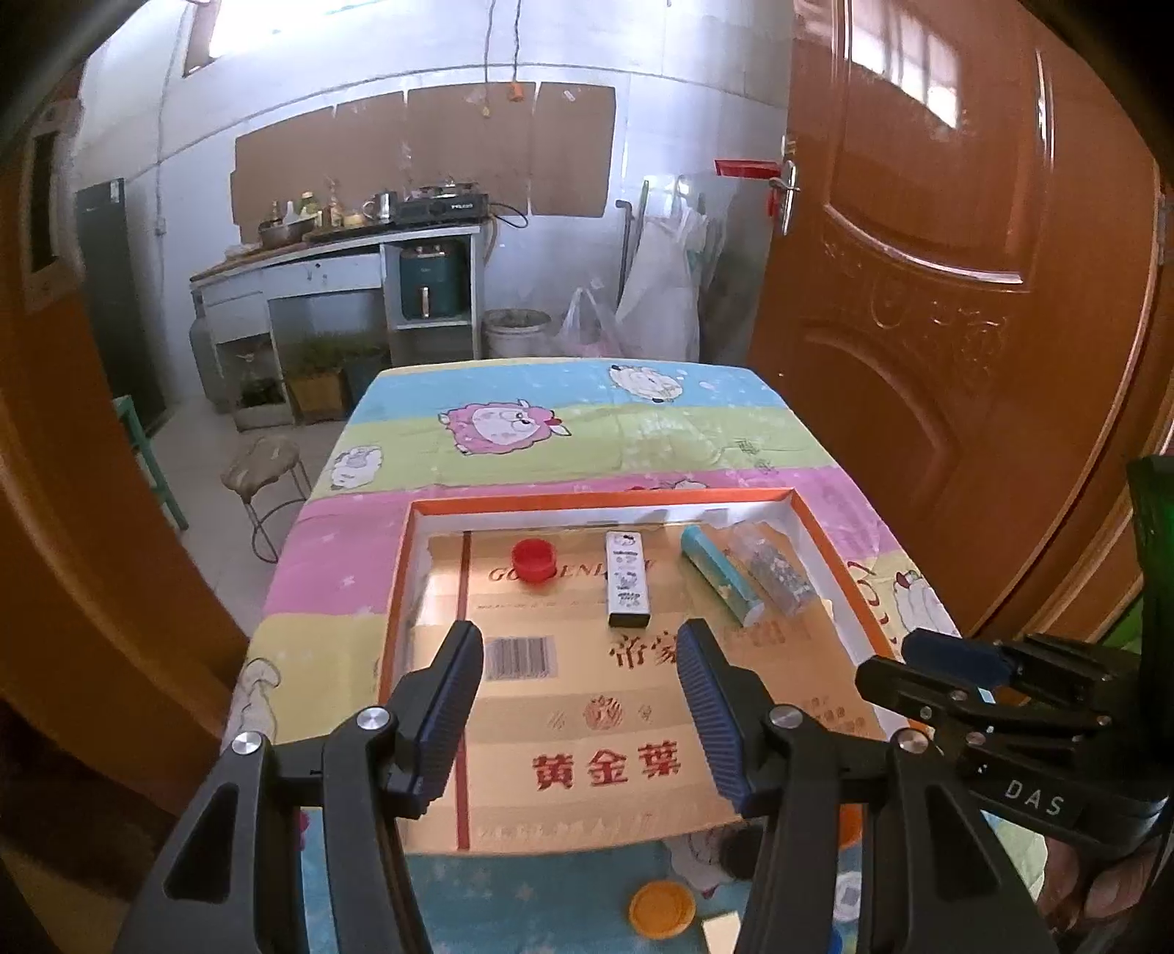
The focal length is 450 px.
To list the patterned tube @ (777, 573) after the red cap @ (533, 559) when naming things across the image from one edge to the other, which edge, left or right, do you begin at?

Left.

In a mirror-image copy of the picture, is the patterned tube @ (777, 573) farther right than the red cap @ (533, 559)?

No.

